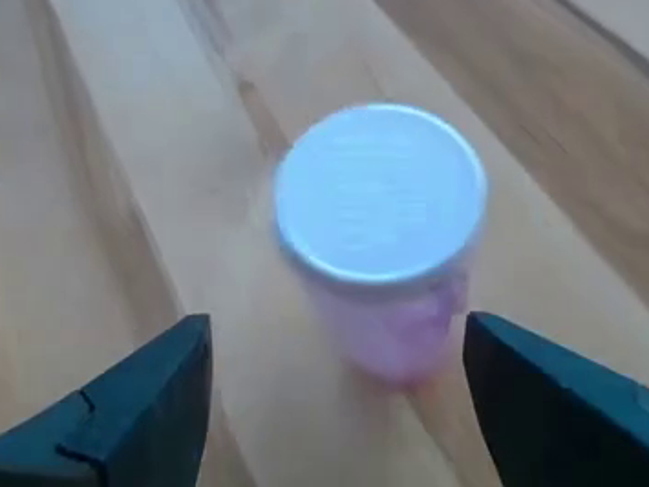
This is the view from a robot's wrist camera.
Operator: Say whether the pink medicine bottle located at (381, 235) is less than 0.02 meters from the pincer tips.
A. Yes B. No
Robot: B.
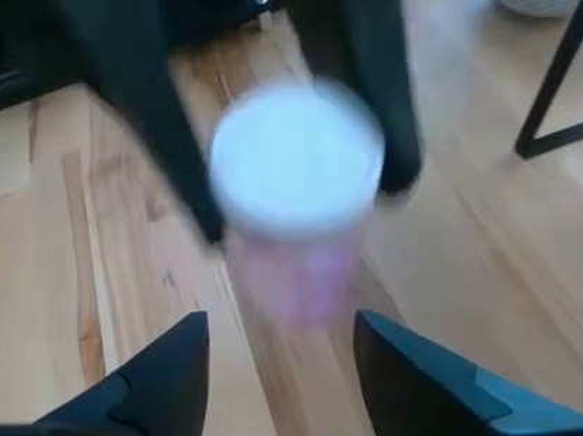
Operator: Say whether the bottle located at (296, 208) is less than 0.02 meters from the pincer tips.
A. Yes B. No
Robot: B.
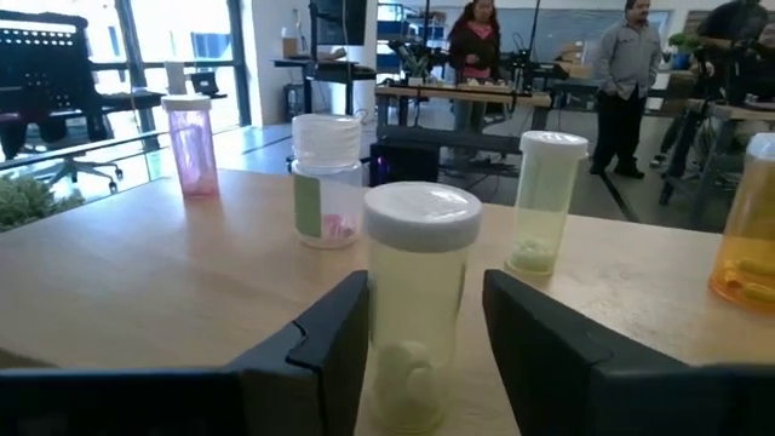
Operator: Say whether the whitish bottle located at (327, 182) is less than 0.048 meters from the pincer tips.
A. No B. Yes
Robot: A.
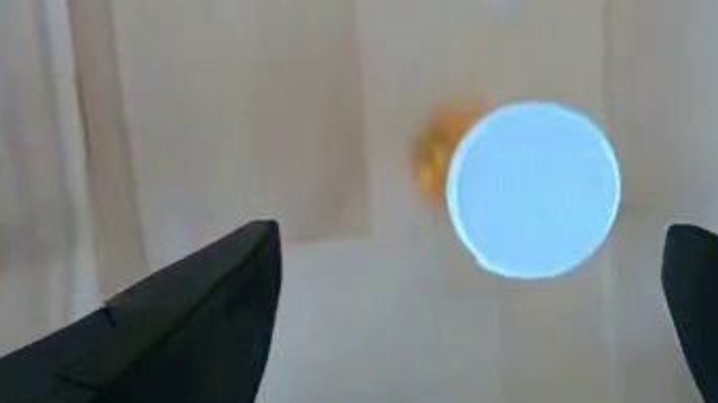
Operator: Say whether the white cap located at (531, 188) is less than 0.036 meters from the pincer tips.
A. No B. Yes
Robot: A.
